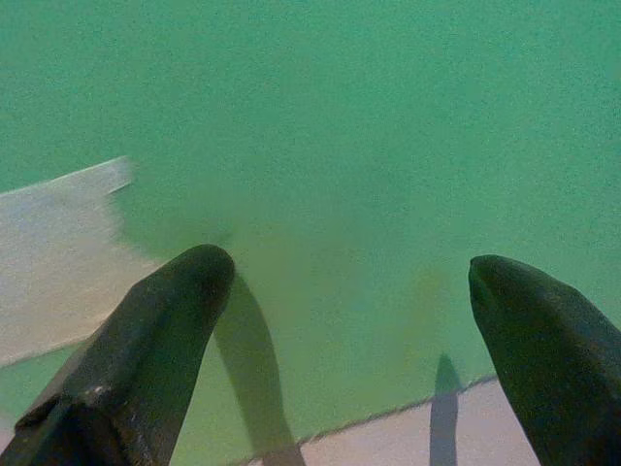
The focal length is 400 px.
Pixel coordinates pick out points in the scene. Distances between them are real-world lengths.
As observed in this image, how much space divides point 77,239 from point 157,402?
0.183ft

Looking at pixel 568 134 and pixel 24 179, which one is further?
pixel 568 134

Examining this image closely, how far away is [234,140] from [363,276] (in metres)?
0.056

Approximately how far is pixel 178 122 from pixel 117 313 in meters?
0.052

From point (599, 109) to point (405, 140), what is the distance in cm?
6.8

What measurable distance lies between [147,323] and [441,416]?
0.500 ft

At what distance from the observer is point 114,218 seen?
0.102m

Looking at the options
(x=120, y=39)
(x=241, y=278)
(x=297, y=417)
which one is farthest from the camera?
(x=297, y=417)

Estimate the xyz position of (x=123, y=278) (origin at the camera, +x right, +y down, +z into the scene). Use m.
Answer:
(-0.050, 0.012, 0.106)

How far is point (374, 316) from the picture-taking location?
0.429 feet

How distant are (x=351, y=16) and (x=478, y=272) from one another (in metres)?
0.074

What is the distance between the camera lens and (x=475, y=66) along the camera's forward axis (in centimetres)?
11.5

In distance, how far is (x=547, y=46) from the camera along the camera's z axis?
0.389ft

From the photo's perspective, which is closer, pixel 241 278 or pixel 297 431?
pixel 241 278

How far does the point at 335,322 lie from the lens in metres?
0.128

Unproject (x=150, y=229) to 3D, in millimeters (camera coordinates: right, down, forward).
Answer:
(-43, -1, 105)

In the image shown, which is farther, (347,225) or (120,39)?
(347,225)

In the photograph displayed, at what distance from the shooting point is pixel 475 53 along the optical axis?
114 mm

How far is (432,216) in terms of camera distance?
12.3 cm

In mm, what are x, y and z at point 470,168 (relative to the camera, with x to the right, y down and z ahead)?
(48, -20, 122)

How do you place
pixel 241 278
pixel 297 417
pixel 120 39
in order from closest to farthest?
1. pixel 120 39
2. pixel 241 278
3. pixel 297 417

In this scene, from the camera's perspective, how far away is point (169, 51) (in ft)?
0.315

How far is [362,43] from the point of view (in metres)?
0.106
